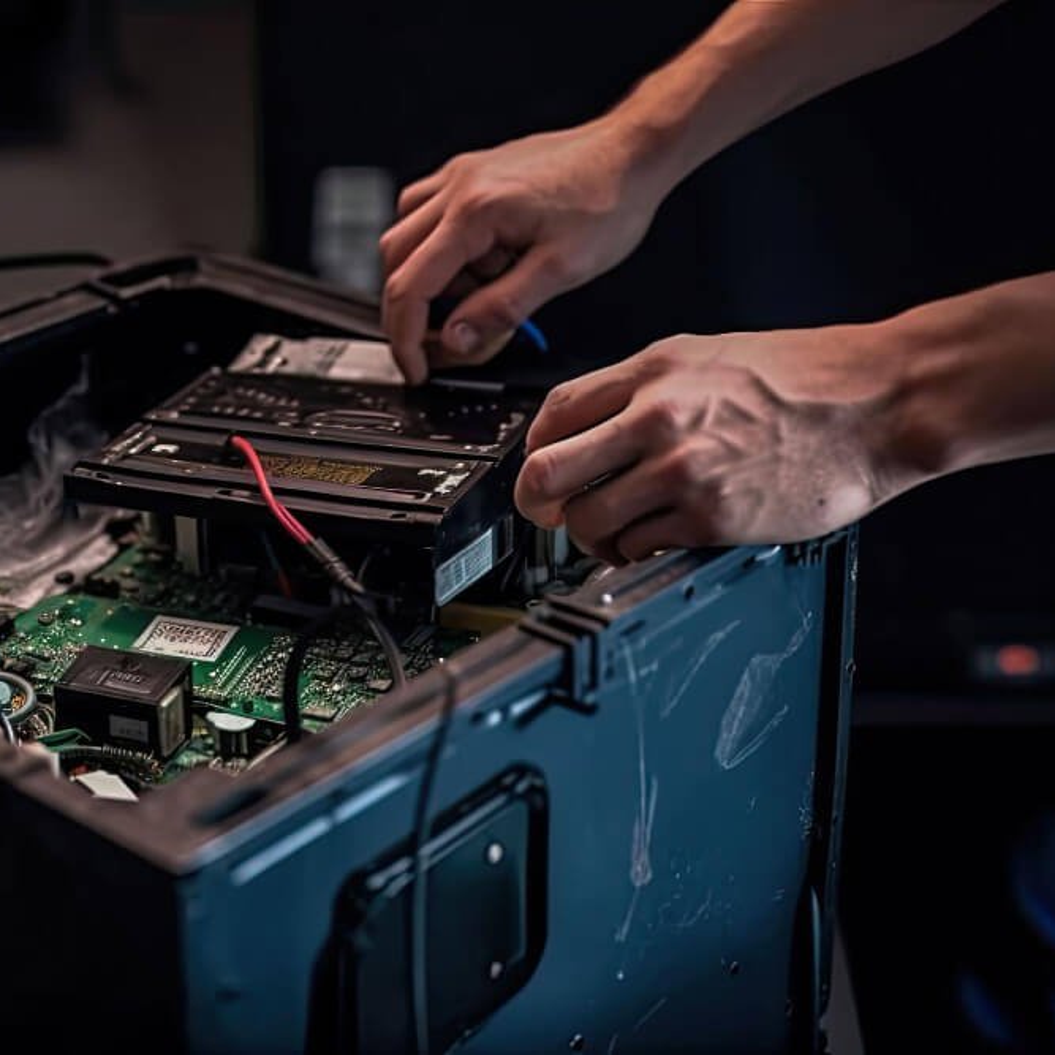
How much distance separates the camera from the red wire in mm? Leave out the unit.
777

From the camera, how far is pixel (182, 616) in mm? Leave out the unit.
832

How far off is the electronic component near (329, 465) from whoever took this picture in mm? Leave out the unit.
803

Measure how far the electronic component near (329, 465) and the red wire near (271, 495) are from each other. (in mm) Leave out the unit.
33

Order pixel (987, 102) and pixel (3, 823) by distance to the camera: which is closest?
pixel (3, 823)

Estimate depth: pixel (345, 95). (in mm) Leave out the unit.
1159

